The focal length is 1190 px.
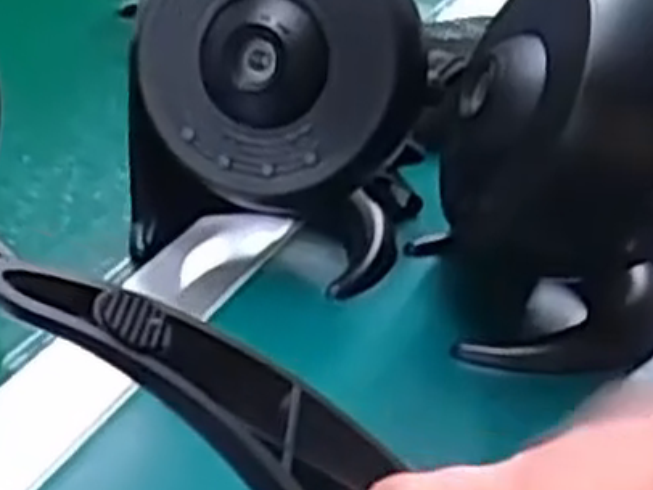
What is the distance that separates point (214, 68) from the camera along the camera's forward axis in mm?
473

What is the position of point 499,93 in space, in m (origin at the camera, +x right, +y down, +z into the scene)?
(0.063, -0.054, 0.440)

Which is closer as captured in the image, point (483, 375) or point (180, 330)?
point (180, 330)

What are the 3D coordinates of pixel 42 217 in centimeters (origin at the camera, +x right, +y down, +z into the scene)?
(-12.4, -1.2, 52.8)

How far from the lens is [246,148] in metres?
0.474

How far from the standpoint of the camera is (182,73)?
0.474 metres

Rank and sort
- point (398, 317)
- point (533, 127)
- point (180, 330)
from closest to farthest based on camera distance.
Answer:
point (180, 330), point (533, 127), point (398, 317)

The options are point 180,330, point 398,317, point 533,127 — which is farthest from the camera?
point 398,317

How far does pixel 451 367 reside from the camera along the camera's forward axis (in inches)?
17.68

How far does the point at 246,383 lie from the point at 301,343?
28.4 cm

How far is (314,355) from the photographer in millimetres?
451

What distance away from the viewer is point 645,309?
482mm

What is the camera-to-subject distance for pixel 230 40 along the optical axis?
1.530ft

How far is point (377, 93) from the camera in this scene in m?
0.462

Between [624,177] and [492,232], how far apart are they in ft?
0.174

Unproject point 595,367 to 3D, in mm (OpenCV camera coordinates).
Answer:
(102, 46, 450)

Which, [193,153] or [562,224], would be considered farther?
[193,153]

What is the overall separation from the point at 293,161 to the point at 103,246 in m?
0.101

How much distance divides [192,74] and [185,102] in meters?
0.011

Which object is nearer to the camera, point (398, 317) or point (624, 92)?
point (624, 92)

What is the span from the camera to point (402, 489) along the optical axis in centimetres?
15.2

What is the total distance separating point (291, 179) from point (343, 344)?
0.225ft

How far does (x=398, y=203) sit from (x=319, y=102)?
0.106 metres
